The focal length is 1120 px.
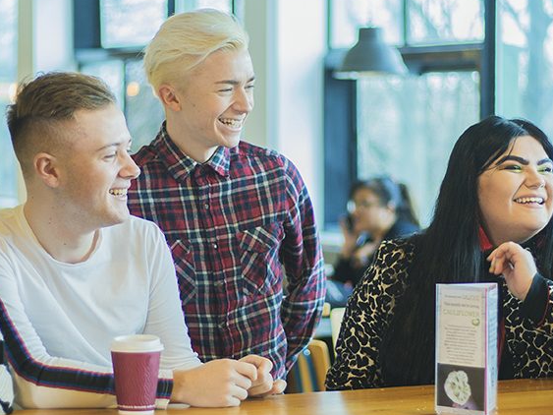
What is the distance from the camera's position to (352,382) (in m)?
2.66

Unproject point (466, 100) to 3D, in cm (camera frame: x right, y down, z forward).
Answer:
(127, -71, 746)

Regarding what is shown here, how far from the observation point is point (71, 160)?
2.38m

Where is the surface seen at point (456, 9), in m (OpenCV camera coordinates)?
(1.19, -1.31, 7.38)

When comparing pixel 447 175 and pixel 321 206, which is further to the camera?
pixel 321 206

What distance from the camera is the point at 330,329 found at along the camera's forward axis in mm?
5058

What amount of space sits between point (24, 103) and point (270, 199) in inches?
33.0

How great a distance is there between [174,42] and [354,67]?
377 centimetres

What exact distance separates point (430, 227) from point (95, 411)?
96cm

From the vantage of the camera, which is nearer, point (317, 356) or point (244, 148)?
point (244, 148)

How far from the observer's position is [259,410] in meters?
2.21

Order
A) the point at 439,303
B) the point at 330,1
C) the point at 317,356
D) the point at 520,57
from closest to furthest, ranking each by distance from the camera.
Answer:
the point at 439,303, the point at 317,356, the point at 520,57, the point at 330,1

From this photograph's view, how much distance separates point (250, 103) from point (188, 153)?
0.69 feet

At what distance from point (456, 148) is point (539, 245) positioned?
318mm

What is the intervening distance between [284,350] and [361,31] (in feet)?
12.8

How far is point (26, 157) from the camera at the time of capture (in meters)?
2.42

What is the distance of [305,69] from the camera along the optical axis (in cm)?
824

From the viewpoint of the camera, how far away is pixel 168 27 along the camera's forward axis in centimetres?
294

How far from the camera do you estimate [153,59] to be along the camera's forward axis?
2988mm

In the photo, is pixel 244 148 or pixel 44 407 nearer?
pixel 44 407

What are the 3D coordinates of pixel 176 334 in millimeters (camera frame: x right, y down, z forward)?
(-220, 280, 2474)

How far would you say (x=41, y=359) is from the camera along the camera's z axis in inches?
86.0

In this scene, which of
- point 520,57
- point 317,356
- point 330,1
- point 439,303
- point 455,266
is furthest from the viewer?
point 330,1
